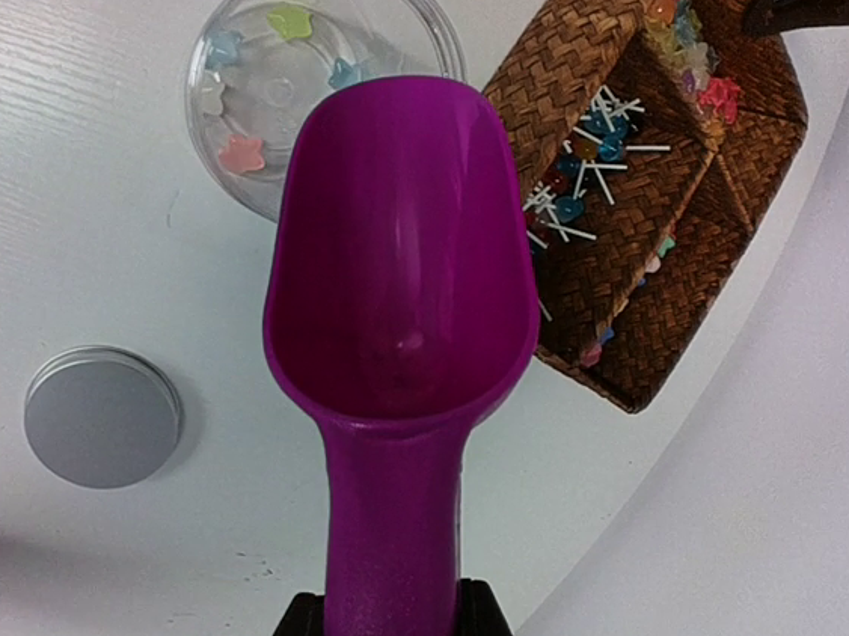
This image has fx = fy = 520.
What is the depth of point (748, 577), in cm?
42.3
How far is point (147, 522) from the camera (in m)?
0.297
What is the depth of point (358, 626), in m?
0.071
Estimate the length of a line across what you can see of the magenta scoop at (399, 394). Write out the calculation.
Physical span ≈ 3.8 cm
Edge pixels: (288, 394), (507, 394)
Span in pixels = 507 - 288 = 219 px
